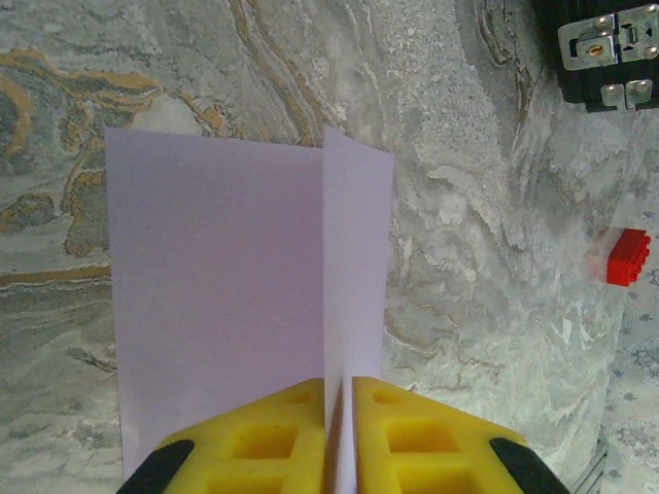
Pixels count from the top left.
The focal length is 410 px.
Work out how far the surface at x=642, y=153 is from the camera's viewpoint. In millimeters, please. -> Roughly 444 mm
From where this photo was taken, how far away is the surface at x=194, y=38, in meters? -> Roughly 0.098 m
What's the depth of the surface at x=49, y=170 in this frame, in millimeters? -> Roughly 82 mm
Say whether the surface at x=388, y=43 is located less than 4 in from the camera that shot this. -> No
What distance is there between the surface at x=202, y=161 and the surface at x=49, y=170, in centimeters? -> Roughly 3.4 cm
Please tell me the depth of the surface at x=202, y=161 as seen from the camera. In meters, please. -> Roughly 0.104 m
